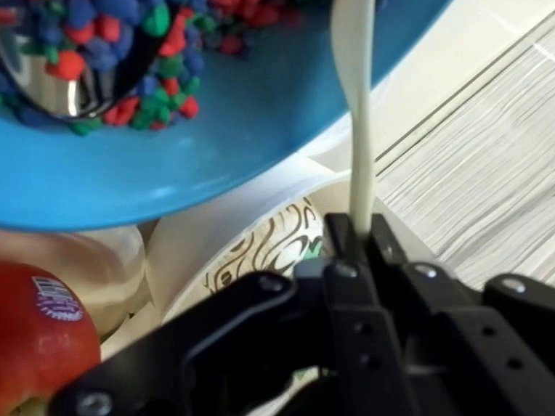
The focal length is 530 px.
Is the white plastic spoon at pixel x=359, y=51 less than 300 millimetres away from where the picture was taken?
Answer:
Yes.
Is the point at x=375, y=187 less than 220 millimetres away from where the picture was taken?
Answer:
No.
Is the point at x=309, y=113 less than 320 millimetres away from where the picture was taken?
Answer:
Yes.
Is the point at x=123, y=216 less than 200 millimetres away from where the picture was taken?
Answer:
Yes.
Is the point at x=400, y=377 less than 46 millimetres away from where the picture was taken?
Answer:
No.
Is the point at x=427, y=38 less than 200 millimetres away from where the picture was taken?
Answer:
No.
